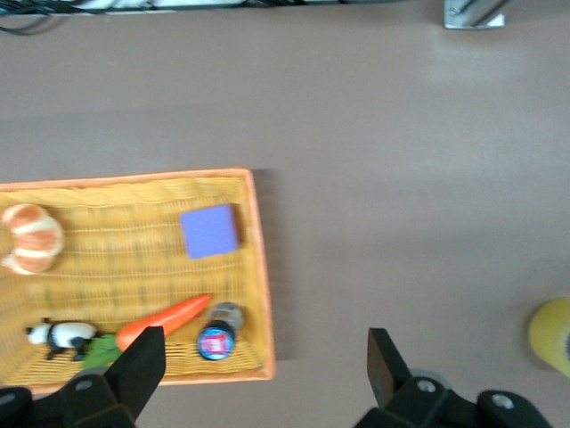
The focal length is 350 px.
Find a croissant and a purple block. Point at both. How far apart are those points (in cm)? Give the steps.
Croissant: at (30, 240), depth ≈ 45.1 cm
Purple block: at (210, 230), depth ≈ 43.6 cm
Gap across the image ≈ 24.2 cm
Depth gap = 45.1 − 43.6 = 1.5 cm
Straight-line distance = √(gap across the image² + depth gap²) = √(24.2² + 1.5²) = 24.2 cm
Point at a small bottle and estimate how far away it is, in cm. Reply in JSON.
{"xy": [217, 335], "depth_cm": 42.6}
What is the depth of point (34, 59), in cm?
48.5
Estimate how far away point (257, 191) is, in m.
0.501
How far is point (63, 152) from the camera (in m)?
0.495
